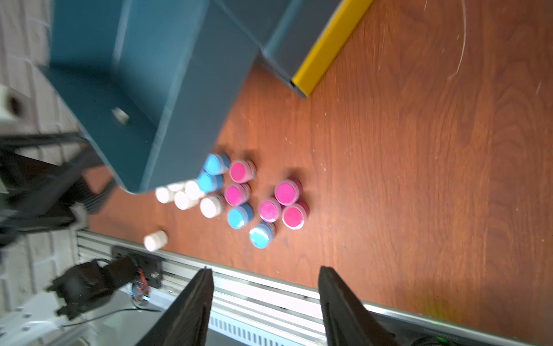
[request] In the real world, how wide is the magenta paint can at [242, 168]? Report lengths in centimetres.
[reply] I'd say 4.3 cm.
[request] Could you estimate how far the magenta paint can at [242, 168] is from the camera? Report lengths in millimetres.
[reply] The magenta paint can at [242, 168] sits about 309 mm away.
